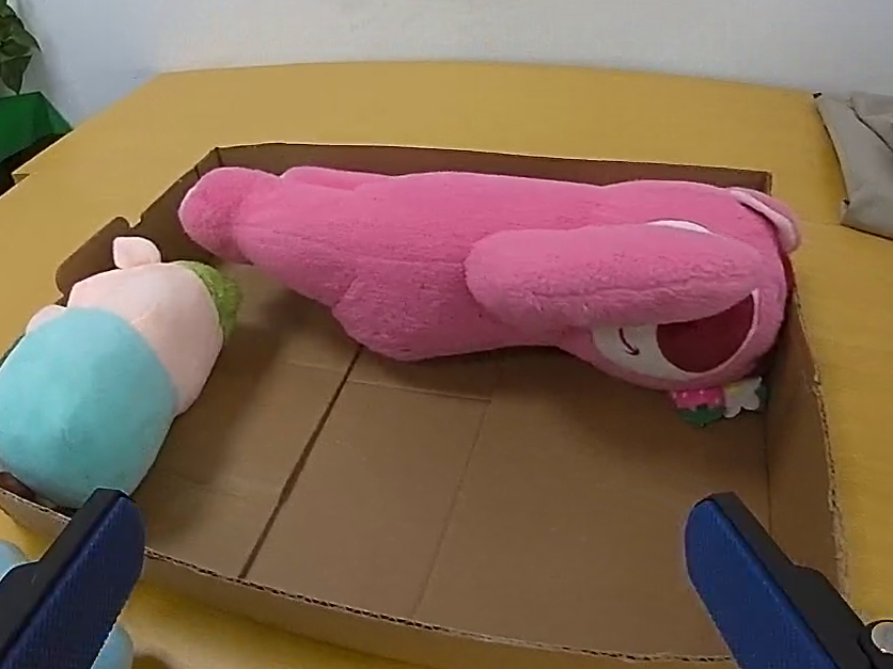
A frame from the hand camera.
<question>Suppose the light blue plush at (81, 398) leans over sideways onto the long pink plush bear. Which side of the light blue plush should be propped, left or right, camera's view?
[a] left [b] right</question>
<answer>[b]</answer>
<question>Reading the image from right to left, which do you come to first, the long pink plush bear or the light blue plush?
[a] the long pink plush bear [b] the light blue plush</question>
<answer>[a]</answer>
